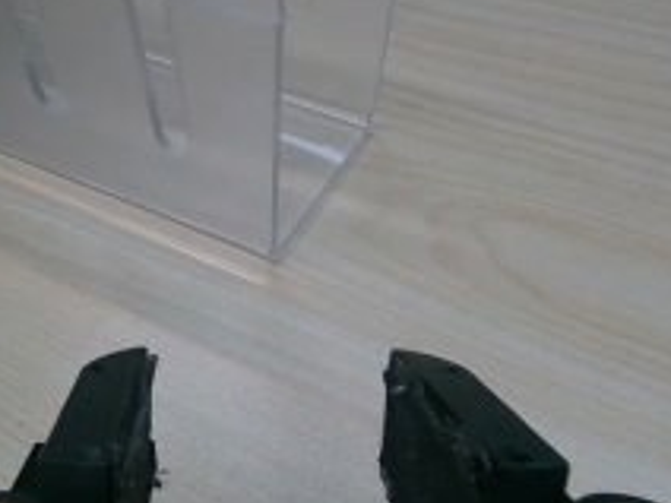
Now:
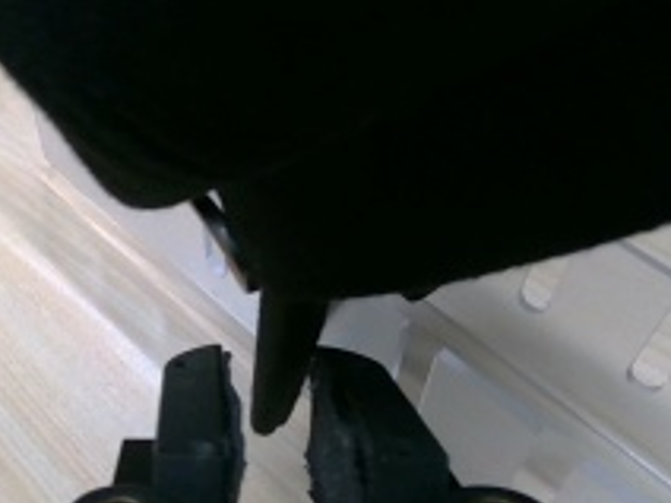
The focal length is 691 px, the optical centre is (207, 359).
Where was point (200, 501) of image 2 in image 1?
on the gripper
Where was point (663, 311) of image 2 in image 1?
out of view
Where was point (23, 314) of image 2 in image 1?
out of view
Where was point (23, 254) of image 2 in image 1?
out of view
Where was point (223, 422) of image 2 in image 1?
on the gripper
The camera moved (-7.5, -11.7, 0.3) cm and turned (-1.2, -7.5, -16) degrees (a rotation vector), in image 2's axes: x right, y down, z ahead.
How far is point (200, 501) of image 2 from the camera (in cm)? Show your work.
In image 1: it moves with the camera, so can't triangulate
Depth ≈ 7.6 cm
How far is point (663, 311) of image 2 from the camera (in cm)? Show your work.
In image 1: out of view, so can't triangulate
Depth ≈ 18.4 cm
